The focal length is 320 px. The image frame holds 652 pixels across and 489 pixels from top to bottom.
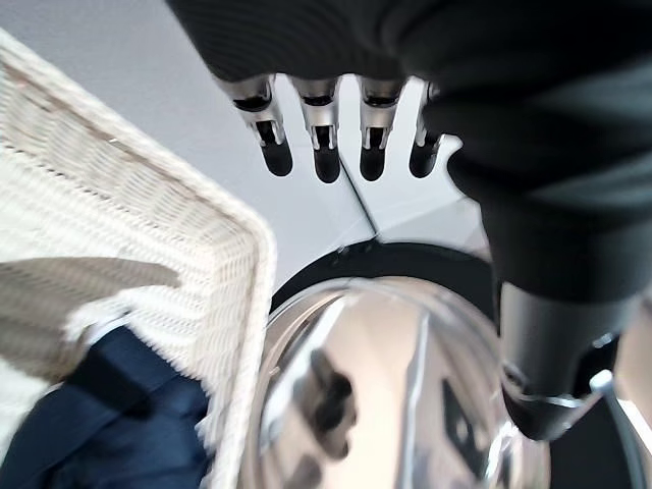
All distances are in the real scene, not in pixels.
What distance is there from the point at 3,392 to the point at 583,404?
31.6cm

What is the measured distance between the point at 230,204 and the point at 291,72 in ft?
0.757

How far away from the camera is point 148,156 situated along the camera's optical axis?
245 millimetres

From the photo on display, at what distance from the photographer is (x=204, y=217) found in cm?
29.9

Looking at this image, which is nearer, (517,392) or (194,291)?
(517,392)

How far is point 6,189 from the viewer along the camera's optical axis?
228 mm

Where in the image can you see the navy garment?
(112, 406)

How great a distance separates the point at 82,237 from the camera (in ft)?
0.839

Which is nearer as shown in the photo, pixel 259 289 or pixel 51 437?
pixel 51 437

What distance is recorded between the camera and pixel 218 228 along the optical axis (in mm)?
311

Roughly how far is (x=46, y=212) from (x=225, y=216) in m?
0.130

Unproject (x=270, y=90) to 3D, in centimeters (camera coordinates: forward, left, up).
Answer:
(10.9, 2.1, 5.9)

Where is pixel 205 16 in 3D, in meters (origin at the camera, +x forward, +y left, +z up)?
(0.065, 0.026, 0.050)

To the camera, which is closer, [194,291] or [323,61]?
[323,61]

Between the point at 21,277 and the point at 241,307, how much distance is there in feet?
0.512

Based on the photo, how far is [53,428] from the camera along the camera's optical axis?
0.192m

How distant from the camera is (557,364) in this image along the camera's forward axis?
0.243 ft

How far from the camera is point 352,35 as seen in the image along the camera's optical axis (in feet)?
0.212
